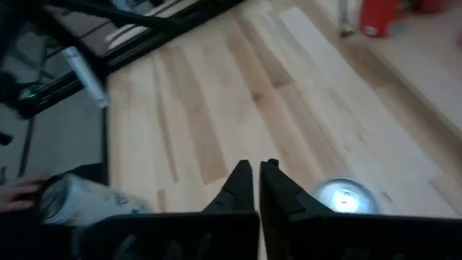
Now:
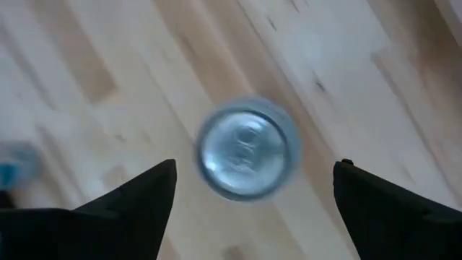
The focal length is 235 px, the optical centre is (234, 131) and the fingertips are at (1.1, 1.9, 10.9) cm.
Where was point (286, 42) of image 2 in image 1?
[358, 162]
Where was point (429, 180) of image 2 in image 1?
out of view
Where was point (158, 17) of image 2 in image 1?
[267, 133]
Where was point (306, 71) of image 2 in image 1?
[375, 185]
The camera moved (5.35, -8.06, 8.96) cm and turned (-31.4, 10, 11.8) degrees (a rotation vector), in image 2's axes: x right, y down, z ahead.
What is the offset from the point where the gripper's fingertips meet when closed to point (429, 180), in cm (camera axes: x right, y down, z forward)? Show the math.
In image 1: out of view, so can't triangulate
Depth ≈ 22.0 cm
Right of the camera ≈ 18.6 cm
Down from the camera ≈ 4.7 cm
From the fingertips = (right, down, depth) - fingertips = (18.6, 4.7, 22.0) - (1.1, 1.9, 10.9) = (17.5, 2.8, 11.1) cm
Would the fingertips close on that exact spot? no
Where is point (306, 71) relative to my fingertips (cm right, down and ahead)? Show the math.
In image 1: (375, 185)
Lens distortion: small
Without the rotation = (375, 185) rotated by (31.4, -10, -11.8) degrees = (324, 28)
Disparity in y = 28 - 71 = -43 px
Pixels from centre = 28 - 131 = -103 px
Depth = (focal length · move down - pixels from centre · move ahead) / disparity = (235 · (-8.06) - (-103) · 8.96) / (-43) = (-1894.1 - (-922.88)) / (-43) = -971.22 / (-43) = 22.6 cm
Right of the camera = (x - centre x) · depth / focal length = (306 - 234) · 22.6 / 235 = 6.9 cm
Down from the camera = (y - centre y) · depth / focal length = (71 - 131) · 22.6 / 235 = -5.8 cm
From the fingertips = (right, down, depth) - fingertips = (6.9, -5.8, 22.6) - (1.1, 1.9, 10.9) = (5.8, -7.7, 11.7) cm
Would the fingertips close on that exact spot? no
